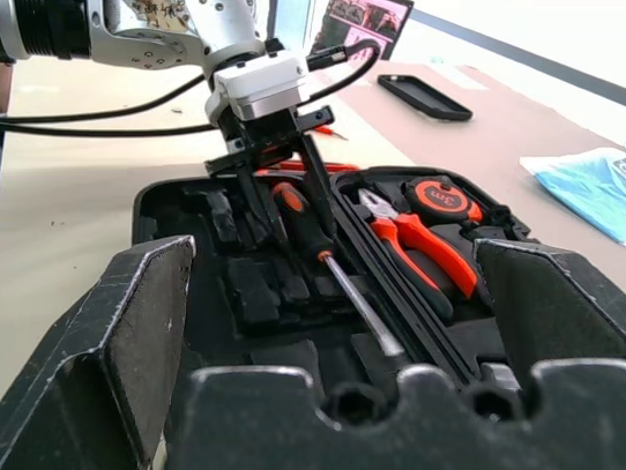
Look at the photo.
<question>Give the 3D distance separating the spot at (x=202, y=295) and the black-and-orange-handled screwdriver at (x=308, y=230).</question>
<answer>3.2 inches.</answer>
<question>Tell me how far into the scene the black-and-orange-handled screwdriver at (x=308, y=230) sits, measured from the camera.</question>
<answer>11.9 inches.</answer>
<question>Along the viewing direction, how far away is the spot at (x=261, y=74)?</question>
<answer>9.7 inches.</answer>
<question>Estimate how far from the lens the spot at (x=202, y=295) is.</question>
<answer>10.4 inches.</answer>
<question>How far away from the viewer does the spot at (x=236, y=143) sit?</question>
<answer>11.8 inches.</answer>
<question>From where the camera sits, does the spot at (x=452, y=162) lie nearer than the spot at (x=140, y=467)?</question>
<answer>No.</answer>
